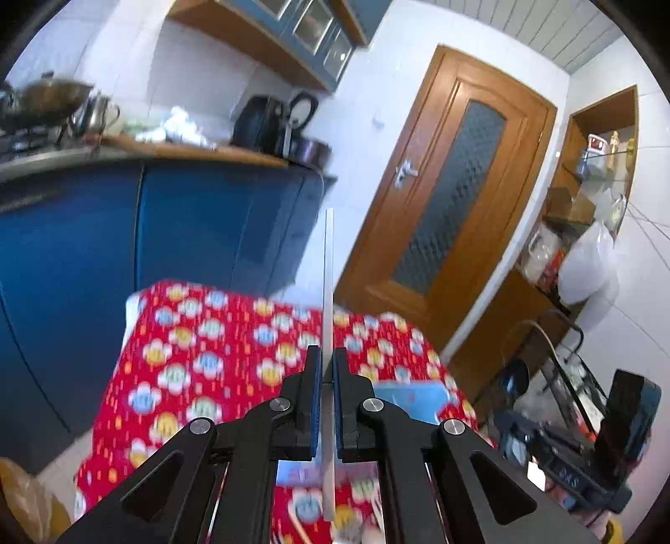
<question>Measure pixel (x=398, y=229) to pixel (x=387, y=127), straight line. I need it in mm. Tell me briefly.</question>
<answer>They're about 641 millimetres apart.</answer>
<question>Between pixel (x=171, y=381) and pixel (x=253, y=379), what's the distance (mm)? Tell me briefly.</question>
<answer>Straight line: 109 millimetres.</answer>
<question>Please compute the straight-line distance between pixel (x=228, y=384) and pixel (x=520, y=167). I need it in mm. Tell me briefly.</question>
<answer>Close to 1714 millimetres.</answer>
<question>Find which of pixel (x=387, y=127) and pixel (x=228, y=384) lies farther from the camera. Tell me briefly.</question>
<answer>Pixel (x=387, y=127), I'd say.</answer>
<question>What's the camera's distance to pixel (x=398, y=229) (mm)? Tell me briefly.</question>
<answer>I'd say 1480 millimetres.</answer>
<question>In this picture, how far from the camera is pixel (x=171, y=381) (mm)? Tell me briefly.</question>
<answer>The depth is 253 millimetres.</answer>
